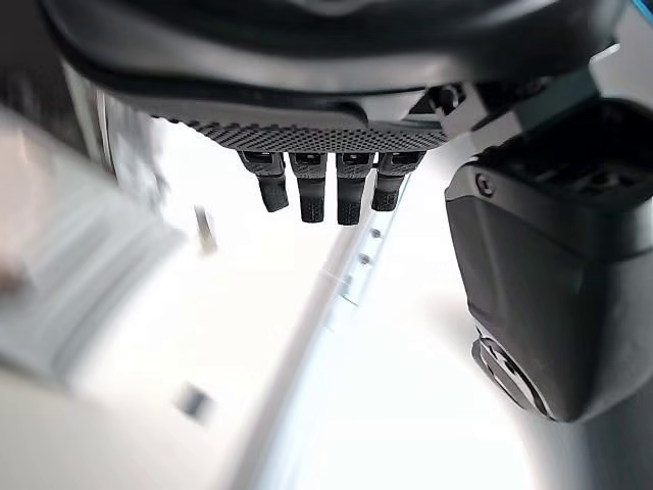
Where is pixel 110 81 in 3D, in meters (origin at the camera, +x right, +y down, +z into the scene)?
(-0.041, -0.031, 0.055)

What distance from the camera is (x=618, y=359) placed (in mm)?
65

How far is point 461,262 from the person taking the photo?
90 mm

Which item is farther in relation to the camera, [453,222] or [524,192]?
[453,222]

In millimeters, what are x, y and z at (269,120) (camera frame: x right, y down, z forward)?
(-16, -30, 69)

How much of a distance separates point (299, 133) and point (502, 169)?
4.7cm

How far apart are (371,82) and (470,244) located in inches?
1.94

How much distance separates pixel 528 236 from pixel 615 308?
0.068 feet

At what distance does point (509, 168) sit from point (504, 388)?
2.78 inches

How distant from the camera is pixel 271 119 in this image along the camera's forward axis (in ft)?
0.223

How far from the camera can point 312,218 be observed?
0.141 meters

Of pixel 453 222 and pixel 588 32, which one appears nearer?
pixel 588 32

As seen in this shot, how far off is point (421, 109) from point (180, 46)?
0.146 ft

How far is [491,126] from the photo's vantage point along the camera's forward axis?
0.062 metres

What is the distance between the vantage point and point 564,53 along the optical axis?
48 mm

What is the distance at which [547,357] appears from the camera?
0.074 metres

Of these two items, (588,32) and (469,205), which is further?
(469,205)

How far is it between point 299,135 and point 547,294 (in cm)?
6.8

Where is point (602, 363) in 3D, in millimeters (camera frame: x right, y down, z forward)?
(56, 23, 66)

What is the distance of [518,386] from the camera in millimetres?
89

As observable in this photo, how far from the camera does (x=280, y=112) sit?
64 mm
